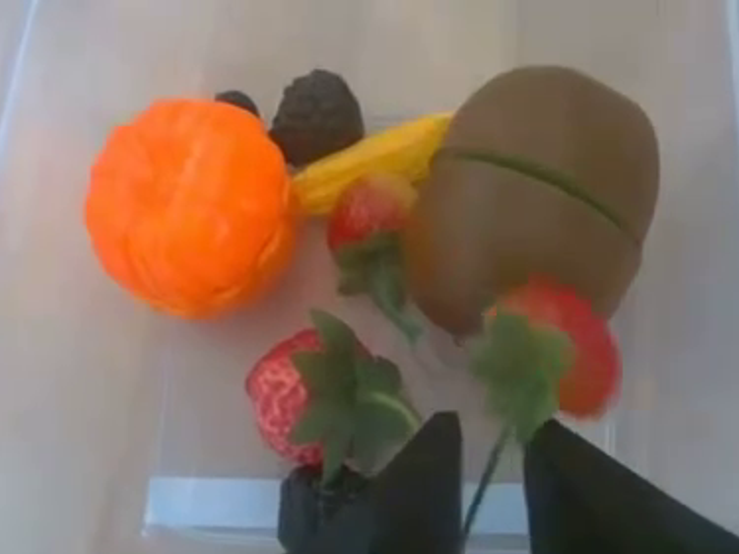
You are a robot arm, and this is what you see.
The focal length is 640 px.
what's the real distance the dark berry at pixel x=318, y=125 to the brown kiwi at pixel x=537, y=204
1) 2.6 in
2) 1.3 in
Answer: 1) 2.6 in
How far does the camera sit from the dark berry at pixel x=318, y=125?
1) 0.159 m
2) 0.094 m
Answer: 1) 0.159 m
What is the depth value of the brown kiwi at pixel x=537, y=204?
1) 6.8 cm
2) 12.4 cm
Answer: 2) 12.4 cm
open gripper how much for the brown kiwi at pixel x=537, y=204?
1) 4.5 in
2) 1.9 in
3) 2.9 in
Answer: 2) 1.9 in
